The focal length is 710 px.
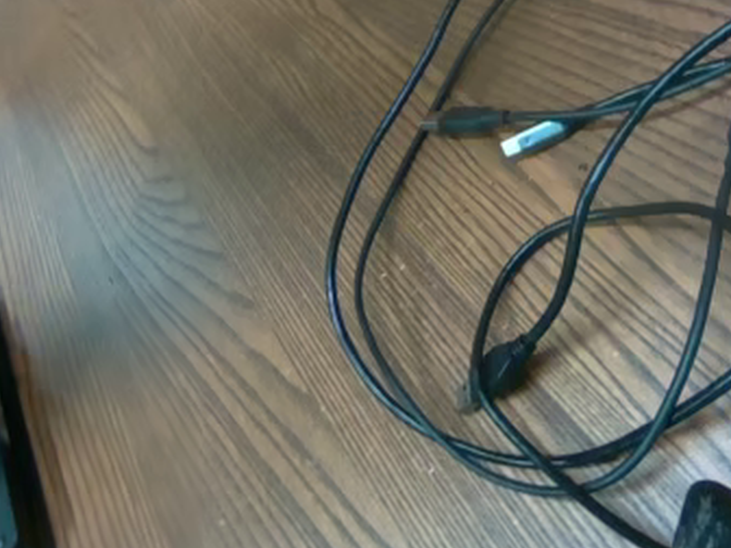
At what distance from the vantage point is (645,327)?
27.7cm

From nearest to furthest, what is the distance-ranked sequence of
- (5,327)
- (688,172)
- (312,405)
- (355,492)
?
(688,172), (355,492), (312,405), (5,327)

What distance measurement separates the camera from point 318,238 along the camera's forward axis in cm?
39.1

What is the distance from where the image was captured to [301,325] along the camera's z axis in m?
0.378

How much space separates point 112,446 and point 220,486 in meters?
0.102

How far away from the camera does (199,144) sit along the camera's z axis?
0.485 metres

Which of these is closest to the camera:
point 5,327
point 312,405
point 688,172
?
point 688,172

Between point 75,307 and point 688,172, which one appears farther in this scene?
point 75,307

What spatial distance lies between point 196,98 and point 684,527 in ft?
1.541

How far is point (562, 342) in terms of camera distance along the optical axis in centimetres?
29.4

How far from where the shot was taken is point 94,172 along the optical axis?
557 millimetres

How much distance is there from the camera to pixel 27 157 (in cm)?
63.7

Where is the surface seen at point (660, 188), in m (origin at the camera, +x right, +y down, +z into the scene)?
(0.120, -0.035, 0.291)

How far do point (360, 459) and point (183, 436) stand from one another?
0.406ft

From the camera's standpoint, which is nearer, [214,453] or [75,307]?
[214,453]

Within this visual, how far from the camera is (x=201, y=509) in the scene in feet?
1.237

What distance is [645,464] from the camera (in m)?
0.262

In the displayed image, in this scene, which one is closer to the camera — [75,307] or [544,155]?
[544,155]

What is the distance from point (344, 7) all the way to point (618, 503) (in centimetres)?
32.8

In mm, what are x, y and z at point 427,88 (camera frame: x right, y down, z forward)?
(33, -101, 381)

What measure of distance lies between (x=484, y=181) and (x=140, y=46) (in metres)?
0.374

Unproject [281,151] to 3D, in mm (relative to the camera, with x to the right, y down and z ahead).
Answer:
(-52, -76, 433)

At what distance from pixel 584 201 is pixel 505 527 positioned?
132mm
